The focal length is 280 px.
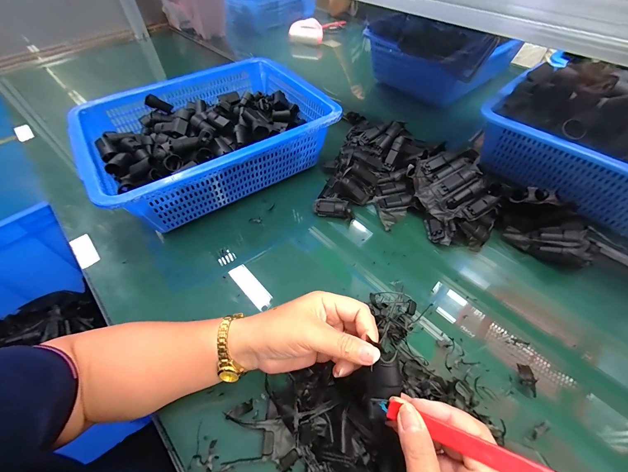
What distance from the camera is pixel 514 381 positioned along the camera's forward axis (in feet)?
1.036

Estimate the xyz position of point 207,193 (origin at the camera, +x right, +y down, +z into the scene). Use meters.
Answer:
(-0.167, -0.067, 0.438)

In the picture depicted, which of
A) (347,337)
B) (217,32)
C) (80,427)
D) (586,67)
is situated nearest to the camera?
(347,337)

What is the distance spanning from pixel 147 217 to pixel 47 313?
48.3cm

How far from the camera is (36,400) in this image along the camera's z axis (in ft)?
0.688

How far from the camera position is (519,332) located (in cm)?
70.0

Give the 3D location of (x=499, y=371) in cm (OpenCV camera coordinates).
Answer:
(21.9, 15.9, 32.4)

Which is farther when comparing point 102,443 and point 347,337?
point 102,443

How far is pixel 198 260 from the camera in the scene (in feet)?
1.783

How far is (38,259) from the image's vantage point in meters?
0.641

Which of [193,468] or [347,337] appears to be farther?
[193,468]

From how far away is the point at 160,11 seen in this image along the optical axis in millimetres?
1093

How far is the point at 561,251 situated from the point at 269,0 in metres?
1.249

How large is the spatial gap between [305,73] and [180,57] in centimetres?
60.9

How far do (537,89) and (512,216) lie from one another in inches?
9.09

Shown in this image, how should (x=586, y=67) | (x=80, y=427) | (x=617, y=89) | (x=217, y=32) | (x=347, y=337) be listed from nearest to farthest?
1. (x=347, y=337)
2. (x=80, y=427)
3. (x=617, y=89)
4. (x=586, y=67)
5. (x=217, y=32)

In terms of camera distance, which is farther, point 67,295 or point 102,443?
point 67,295

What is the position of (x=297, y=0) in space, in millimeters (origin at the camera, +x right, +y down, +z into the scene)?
(-65, -938, 1109)

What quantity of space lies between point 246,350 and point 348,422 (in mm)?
132

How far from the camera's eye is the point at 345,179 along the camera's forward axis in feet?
1.515

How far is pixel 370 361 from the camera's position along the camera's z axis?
0.742ft

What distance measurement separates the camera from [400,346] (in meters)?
0.338

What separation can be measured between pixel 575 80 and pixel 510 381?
0.507 m
